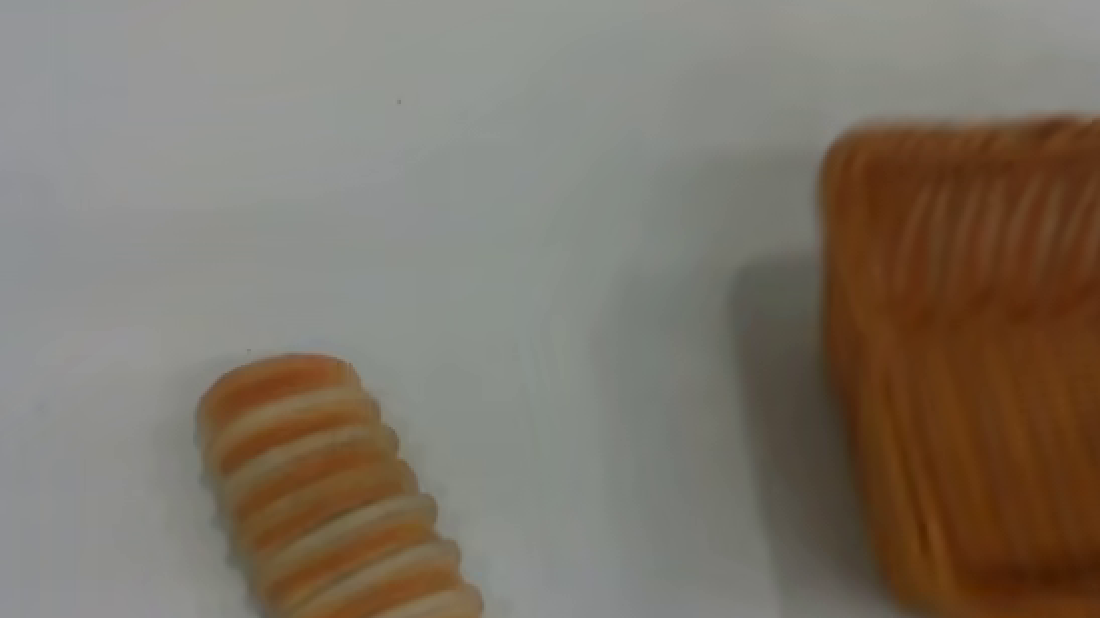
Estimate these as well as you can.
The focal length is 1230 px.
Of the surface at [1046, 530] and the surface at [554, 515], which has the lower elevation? the surface at [554, 515]
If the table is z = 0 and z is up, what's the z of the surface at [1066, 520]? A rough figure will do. ~0.02 metres
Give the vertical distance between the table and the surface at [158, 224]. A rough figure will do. ~0.00 metres
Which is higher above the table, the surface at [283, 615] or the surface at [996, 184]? the surface at [996, 184]
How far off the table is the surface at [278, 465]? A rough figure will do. ~0.04 metres
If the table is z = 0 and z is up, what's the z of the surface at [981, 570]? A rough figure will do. ~0.02 metres
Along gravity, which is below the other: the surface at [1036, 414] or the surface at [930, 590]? the surface at [1036, 414]
